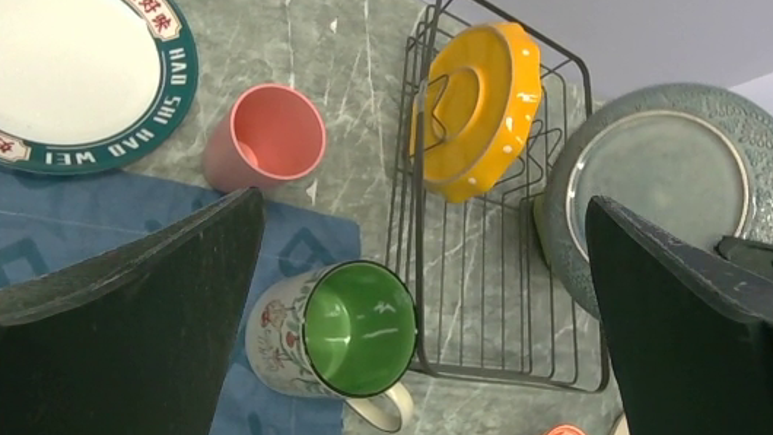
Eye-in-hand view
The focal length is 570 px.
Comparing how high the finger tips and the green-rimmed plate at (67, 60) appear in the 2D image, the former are lower.
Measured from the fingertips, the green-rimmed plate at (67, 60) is 43.0 centimetres away.
